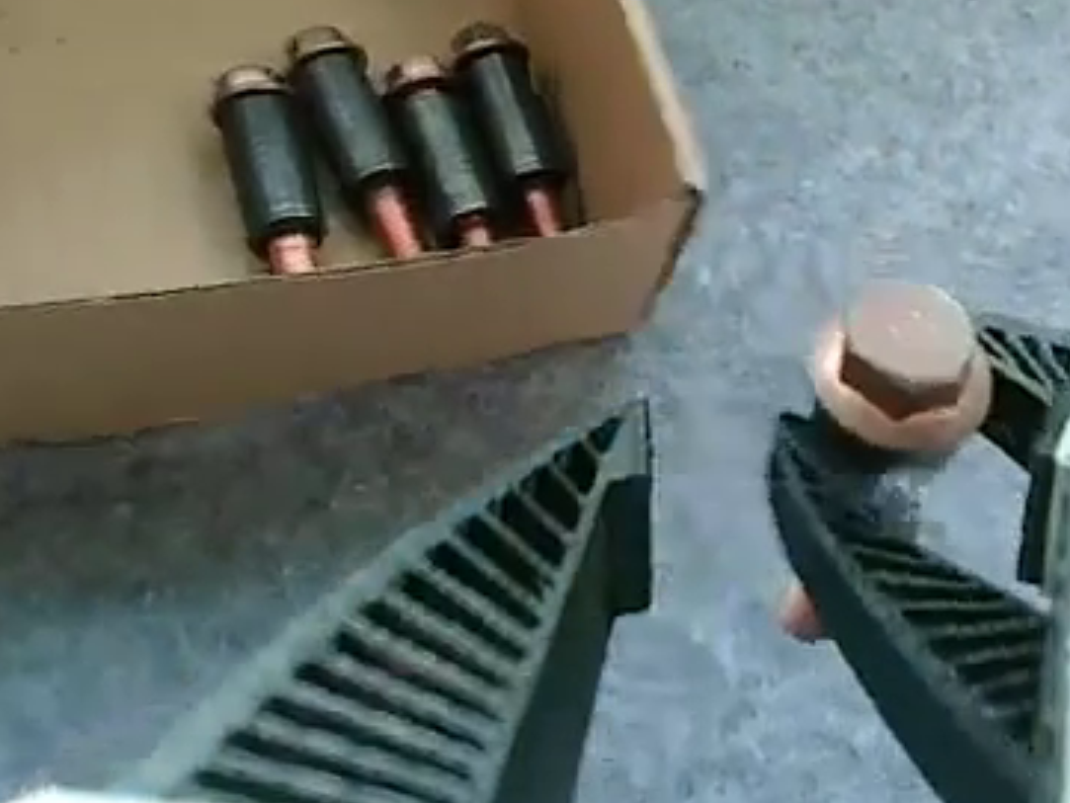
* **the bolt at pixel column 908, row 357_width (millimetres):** 15
